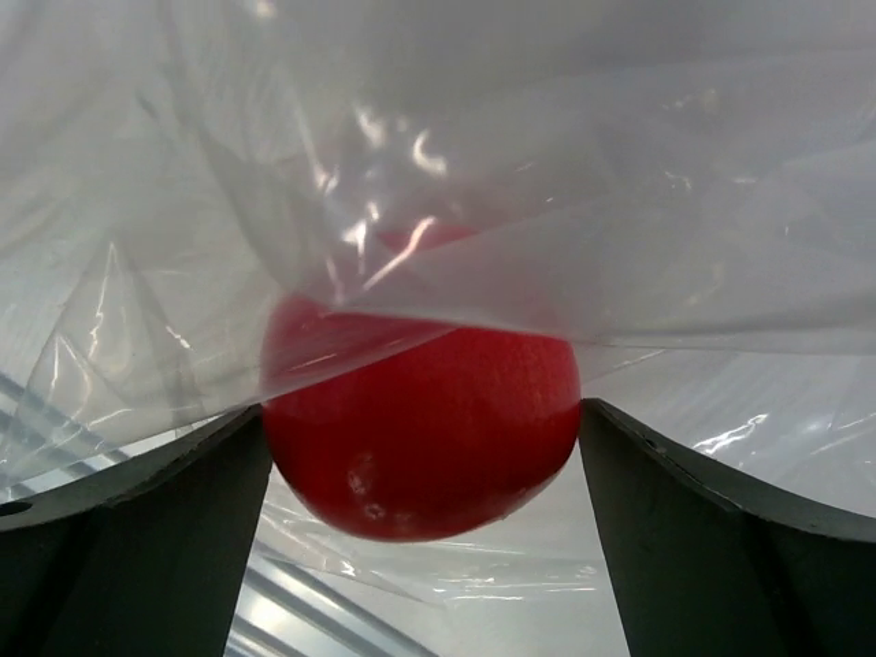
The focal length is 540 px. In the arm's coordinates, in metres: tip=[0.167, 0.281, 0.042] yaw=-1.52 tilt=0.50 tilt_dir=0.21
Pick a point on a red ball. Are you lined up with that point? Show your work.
Red ball: at (424, 438)
Where the gripper would land: (424, 405)
Error right in the picture ≈ 0.004 m
Error up in the picture ≈ 0.010 m, ignoring height (the point only appears below the landing spot because of the viewpoint)
Picture right, in the arm's axes = (cos(yaw), sin(yaw)) = (cos(-1.52), sin(-1.52)) = (0.051, -0.999)
Picture up, in the arm's axes = (-sin(yaw), cos(yaw)) = (0.999, 0.051)
Move = error right * picture right + error up * picture up = 0.004 * (0.051, -0.999) + 0.010 * (0.999, 0.051) = (0.010, -0.003) m
Target = tip + move = (0.167, 0.281) + (0.010, -0.003) = (0.177, 0.278) m
Distance to move = sqrt(0.010^2 + (-0.003)^2) = 0.010 m
Lined up (within 0.02 m)? 0.010 < 0.02, so yes
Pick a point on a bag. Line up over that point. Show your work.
Bag: at (548, 164)
Where the gripper would land: (424, 405)
Error right in the picture ≈ 0.032 m
Error up in the picture ≈ 0.061 m
Picture right, in the arm's axes = (cos(yaw), sin(yaw)) = (cos(-1.52), sin(-1.52)) = (0.051, -0.999)
Picture up, in the arm's axes = (-sin(yaw), cos(yaw)) = (0.999, 0.051)
Move = error right * picture right + error up * picture up = 0.032 * (0.051, -0.999) + 0.061 * (0.999, 0.051) = (0.063, -0.029) m
Target = tip + move = (0.167, 0.281) + (0.063, -0.029) = (0.230, 0.252) m
Distance to move = sqrt(0.063^2 + (-0.029)^2) = 0.069 m
Already lined up (within 0.02 m)? 0.069 >= 0.02, so no
